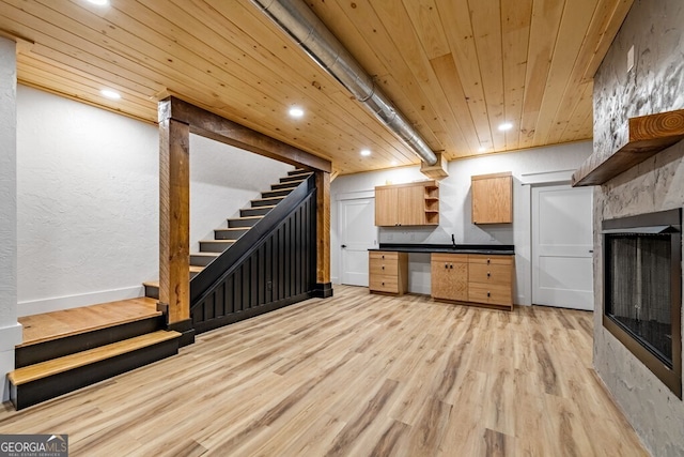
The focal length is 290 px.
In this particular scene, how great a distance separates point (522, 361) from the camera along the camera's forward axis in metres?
2.58

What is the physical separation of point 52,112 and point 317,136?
2839 mm

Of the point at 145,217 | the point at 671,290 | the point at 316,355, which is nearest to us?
the point at 671,290

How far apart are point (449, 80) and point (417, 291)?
401 cm

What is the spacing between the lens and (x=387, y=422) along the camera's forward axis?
1746 millimetres

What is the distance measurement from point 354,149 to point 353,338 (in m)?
2.96

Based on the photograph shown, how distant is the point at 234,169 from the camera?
16.1 ft

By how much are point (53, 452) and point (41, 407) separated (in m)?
0.59

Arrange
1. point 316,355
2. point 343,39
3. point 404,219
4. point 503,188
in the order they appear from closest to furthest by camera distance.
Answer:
point 343,39 < point 316,355 < point 503,188 < point 404,219

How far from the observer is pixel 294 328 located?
350 centimetres

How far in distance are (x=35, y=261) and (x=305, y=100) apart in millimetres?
3087

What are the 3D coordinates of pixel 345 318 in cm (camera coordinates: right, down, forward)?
(5, 122, 391)

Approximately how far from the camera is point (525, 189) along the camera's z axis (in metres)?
4.75

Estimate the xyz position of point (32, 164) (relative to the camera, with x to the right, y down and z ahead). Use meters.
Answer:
(-3.00, -0.62, 2.79)

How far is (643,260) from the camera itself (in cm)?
166

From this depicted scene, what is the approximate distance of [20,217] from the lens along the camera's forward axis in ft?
8.90

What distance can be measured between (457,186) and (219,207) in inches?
166

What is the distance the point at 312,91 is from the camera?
2.80m

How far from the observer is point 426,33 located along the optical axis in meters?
1.98

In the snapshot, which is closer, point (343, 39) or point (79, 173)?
point (343, 39)

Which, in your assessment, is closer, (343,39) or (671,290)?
(671,290)

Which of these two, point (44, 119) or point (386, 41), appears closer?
point (386, 41)

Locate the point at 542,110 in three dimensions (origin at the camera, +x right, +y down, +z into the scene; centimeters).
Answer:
(228, -134, 326)
